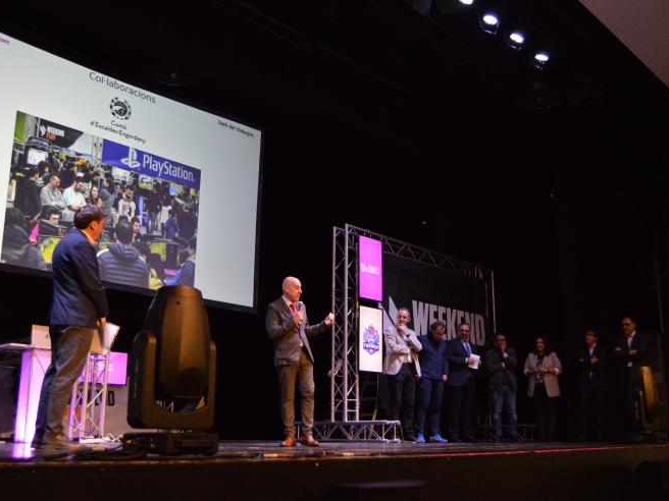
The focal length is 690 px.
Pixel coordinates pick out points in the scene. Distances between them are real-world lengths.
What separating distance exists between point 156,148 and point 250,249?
1438 millimetres

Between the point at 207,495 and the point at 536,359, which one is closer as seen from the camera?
the point at 207,495

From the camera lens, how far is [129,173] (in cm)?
635

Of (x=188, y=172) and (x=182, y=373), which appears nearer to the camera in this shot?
(x=182, y=373)

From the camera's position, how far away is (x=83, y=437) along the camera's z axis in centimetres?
530

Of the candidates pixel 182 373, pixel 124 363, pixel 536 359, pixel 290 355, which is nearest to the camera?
pixel 182 373

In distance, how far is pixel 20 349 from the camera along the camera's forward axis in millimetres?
5570

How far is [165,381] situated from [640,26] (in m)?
4.03

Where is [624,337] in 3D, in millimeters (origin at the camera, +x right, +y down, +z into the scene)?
(3599, 1082, 8539)

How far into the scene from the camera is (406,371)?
789 centimetres

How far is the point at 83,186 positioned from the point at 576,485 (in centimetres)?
463

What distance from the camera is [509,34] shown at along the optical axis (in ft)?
22.7

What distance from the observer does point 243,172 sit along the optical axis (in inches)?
288

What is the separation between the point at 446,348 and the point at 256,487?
7036 millimetres

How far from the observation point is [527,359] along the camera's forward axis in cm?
945

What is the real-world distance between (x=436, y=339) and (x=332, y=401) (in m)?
1.48

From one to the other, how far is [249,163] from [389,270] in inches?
97.3

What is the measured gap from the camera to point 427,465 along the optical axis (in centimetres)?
241

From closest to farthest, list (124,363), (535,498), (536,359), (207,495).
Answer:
(207,495) < (535,498) < (124,363) < (536,359)

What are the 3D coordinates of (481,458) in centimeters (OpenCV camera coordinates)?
(57, 80, 266)

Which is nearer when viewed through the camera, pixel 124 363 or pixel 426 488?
pixel 426 488

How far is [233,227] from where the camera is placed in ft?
23.4

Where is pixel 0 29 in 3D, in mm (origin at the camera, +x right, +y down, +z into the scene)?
(-2667, -1772, 5544)
